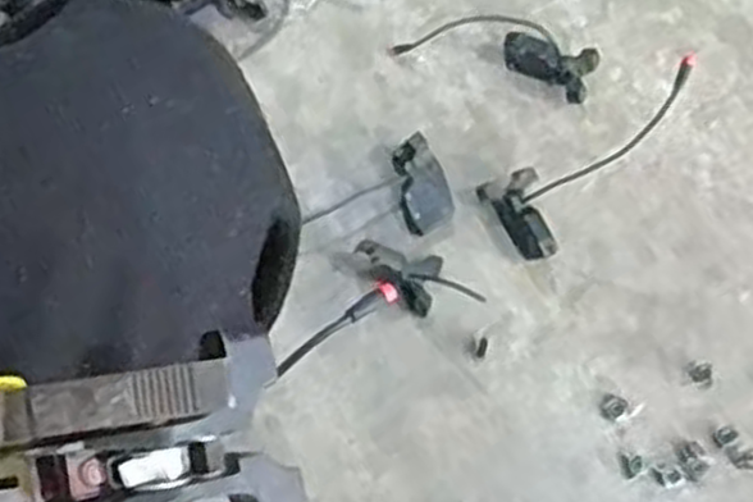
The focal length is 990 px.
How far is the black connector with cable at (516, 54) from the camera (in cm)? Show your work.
Edges: (391, 47), (585, 100)
Real span ≈ 17.7 cm
Span in pixels = √((585 - 391)² + (100 - 47)²) = 201 px
Distance from the camera = focal length · real span / span in pixels = 990 · 17.7 / 201 = 87.2 cm
